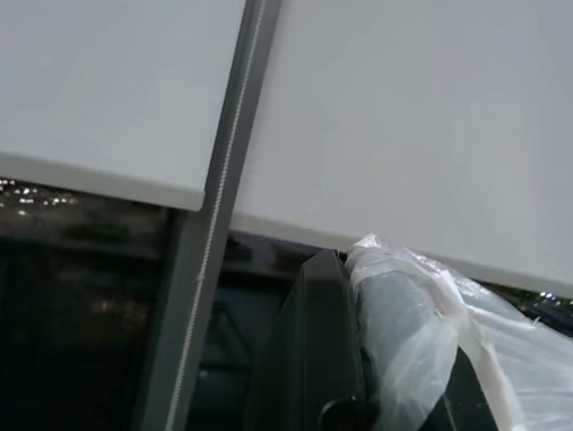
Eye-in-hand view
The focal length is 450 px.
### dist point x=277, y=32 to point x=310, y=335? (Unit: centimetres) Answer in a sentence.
In the real scene, point x=277, y=32 and point x=310, y=335 are separated by 66.5 centimetres, point to point.

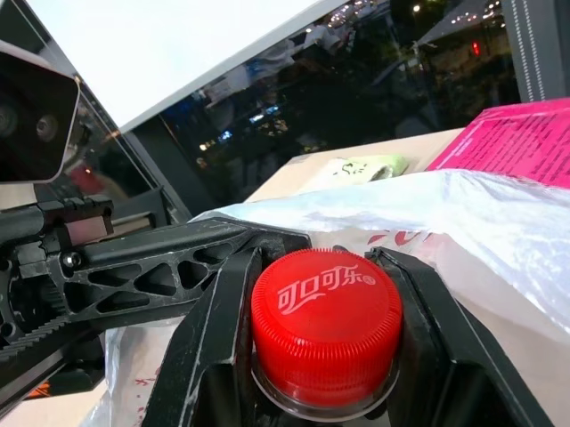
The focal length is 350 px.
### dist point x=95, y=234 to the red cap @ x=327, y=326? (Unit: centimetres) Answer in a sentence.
In the real scene, point x=95, y=234 and the red cap @ x=327, y=326 are separated by 8.9 centimetres, point to point.

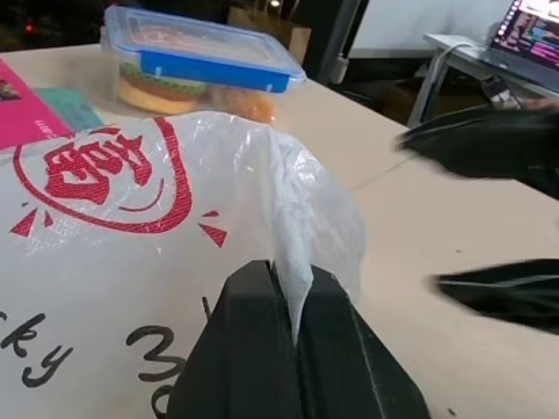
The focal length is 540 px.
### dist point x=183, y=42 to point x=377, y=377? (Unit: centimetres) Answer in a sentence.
In the real scene, point x=183, y=42 and point x=377, y=377 are separated by 51.3 centimetres, point to point.

